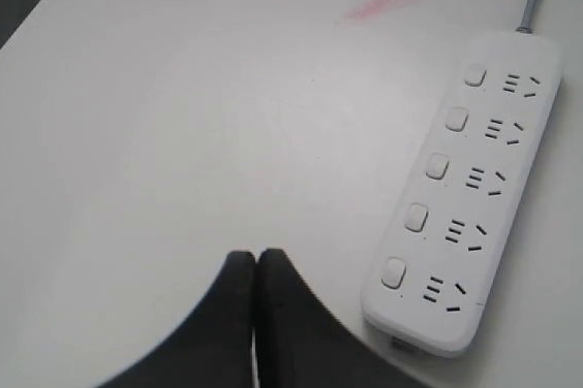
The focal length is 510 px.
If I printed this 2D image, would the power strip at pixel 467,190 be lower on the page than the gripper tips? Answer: no
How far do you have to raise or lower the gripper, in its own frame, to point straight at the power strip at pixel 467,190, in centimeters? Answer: 6.1 cm down
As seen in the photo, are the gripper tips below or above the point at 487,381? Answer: above
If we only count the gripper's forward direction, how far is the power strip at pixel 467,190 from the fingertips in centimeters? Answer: ~22.0 cm
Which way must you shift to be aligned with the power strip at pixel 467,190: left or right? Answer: right
